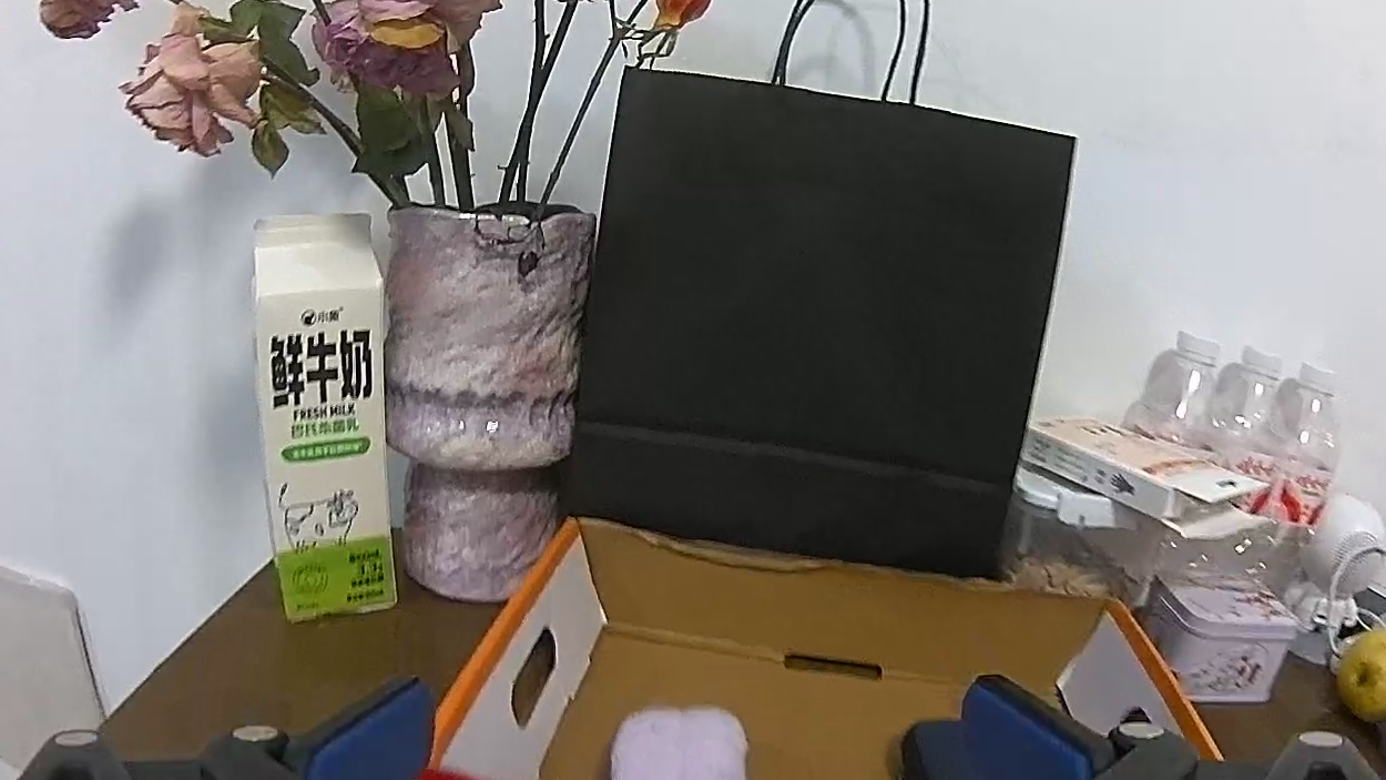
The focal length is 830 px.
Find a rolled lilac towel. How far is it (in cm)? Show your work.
Location: (682, 759)
Endpoints: (608, 758), (746, 774)
Span in pixels = √((746 − 608)² + (774 − 758)²) = 139 px
Real span ≈ 5.6 cm
Depth = focal length × real span / span in pixels = 830 × 5.6 / 139 = 33.4 cm
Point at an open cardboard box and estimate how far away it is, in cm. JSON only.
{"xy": [735, 599], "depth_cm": 47.4}
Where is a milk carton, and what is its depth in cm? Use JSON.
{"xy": [327, 416], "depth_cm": 42.3}
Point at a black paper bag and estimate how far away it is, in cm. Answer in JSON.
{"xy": [814, 338], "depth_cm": 44.0}
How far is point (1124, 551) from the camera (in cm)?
46.3
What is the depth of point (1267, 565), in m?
0.526
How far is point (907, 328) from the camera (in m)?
0.431
